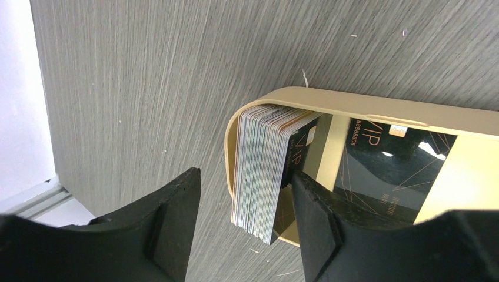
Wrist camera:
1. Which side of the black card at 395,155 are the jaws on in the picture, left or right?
Left
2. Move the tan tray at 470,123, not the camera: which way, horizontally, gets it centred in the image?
Left
